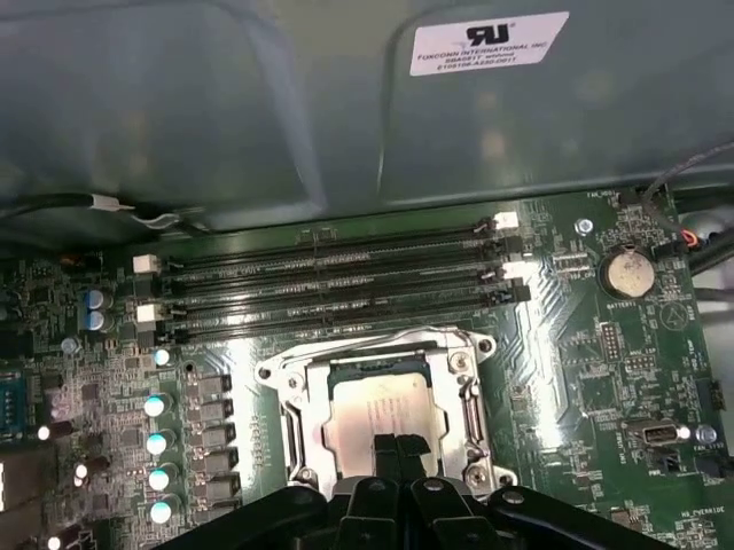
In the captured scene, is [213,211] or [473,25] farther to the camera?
[213,211]

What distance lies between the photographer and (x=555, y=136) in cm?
14.5

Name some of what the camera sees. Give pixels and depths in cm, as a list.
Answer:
- cpu cover (467, 394): 18.6 cm

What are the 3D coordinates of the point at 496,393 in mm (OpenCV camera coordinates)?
(56, 48, 192)

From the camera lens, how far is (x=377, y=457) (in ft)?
0.45

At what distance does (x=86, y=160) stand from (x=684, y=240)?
218mm

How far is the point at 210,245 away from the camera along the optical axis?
7.81 inches

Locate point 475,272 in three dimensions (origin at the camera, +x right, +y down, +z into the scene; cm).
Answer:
(4.8, -0.3, 19.6)

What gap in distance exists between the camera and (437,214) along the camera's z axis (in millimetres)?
200

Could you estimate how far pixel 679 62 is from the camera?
11.0 centimetres

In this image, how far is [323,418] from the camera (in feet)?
0.60

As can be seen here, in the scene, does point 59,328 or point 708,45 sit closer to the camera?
point 708,45

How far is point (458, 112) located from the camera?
12.2 cm

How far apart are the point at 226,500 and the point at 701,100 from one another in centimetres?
21.8

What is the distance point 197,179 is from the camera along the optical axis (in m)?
0.15

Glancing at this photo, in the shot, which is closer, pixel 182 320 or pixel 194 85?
pixel 194 85

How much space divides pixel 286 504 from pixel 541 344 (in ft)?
0.44

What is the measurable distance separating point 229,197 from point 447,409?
0.12 metres
